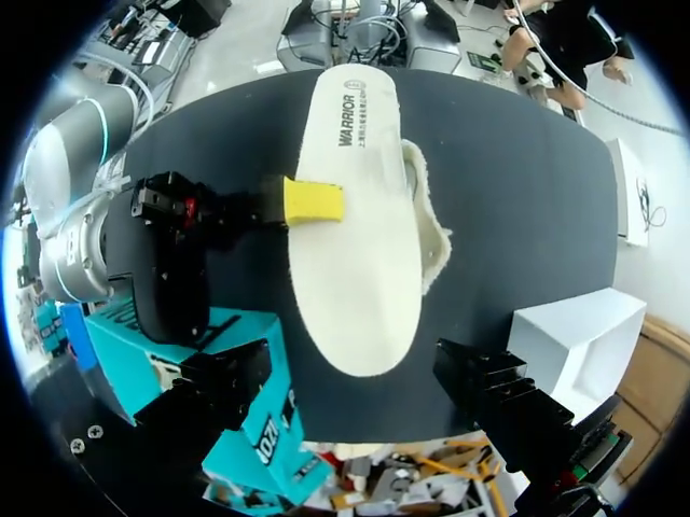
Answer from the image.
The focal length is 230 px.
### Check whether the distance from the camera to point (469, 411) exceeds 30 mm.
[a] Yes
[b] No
a

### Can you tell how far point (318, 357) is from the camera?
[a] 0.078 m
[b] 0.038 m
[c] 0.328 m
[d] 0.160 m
c

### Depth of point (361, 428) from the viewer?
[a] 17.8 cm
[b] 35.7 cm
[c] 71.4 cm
b

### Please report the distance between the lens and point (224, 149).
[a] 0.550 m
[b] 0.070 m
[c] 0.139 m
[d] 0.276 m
d

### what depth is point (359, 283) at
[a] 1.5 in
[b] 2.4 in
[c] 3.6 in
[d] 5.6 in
d

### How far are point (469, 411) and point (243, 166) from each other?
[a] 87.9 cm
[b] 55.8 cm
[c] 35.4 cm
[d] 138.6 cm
c

